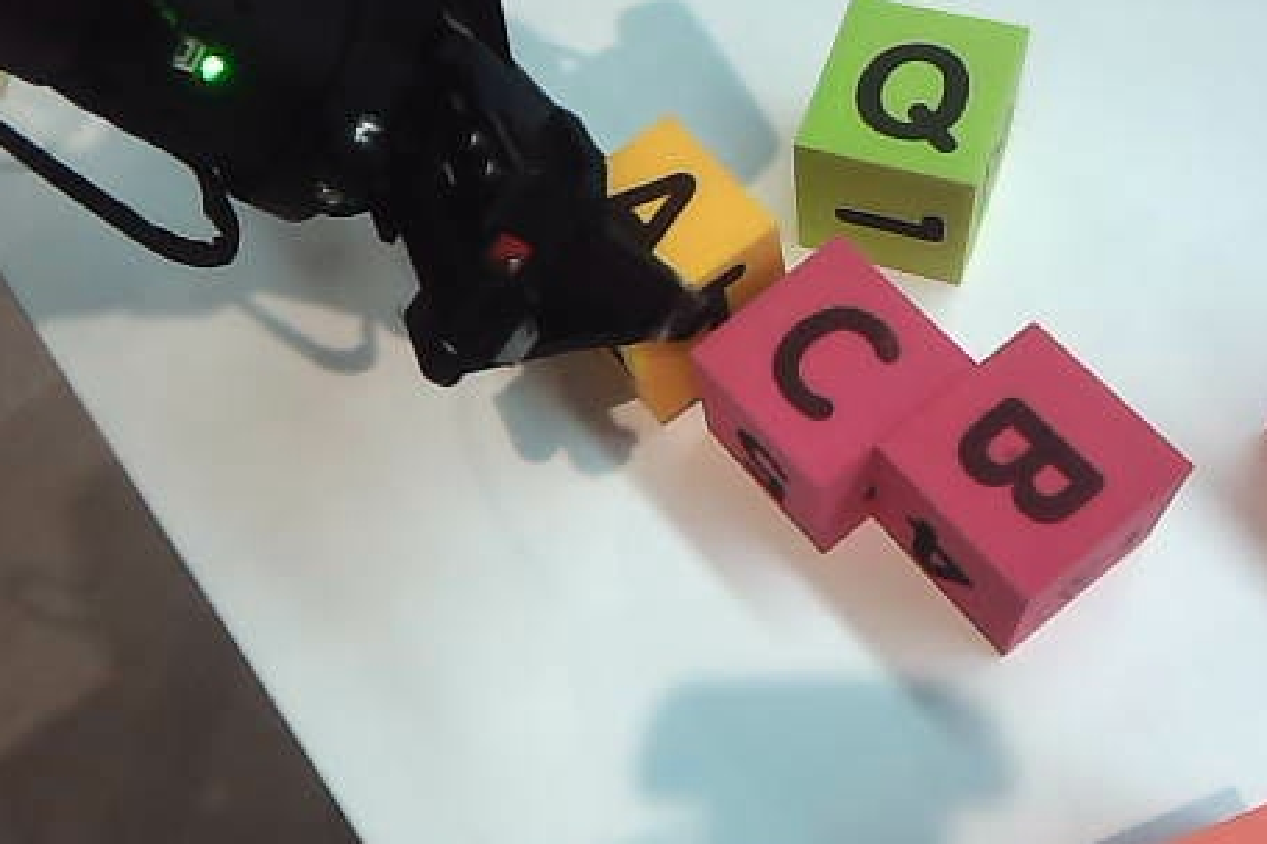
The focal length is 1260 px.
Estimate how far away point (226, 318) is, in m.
0.41
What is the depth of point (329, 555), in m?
0.37
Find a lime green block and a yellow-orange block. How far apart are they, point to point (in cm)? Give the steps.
Lime green block: pixel (900, 143), depth ≈ 33.6 cm
Yellow-orange block: pixel (714, 235), depth ≈ 33.2 cm
Offset across the image ≈ 5.5 cm
Depth offset = 33.6 - 33.2 = 0.4 cm
Distance = √(offset across the image² + depth offset²) = √(5.5² + 0.4²) = 5.5 cm
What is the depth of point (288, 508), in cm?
38.0
